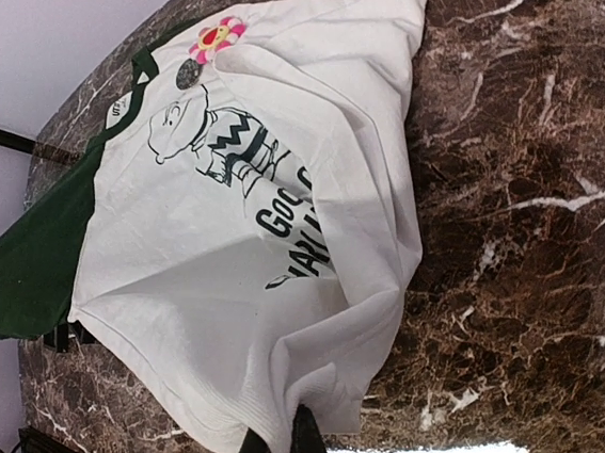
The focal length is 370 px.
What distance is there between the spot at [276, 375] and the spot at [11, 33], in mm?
755 mm
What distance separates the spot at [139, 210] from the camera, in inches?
14.7 in
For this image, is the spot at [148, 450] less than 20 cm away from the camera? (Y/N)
N
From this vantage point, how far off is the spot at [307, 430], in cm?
7.6 cm
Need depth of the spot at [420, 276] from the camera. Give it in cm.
22.9 cm
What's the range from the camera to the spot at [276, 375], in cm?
9.3 cm
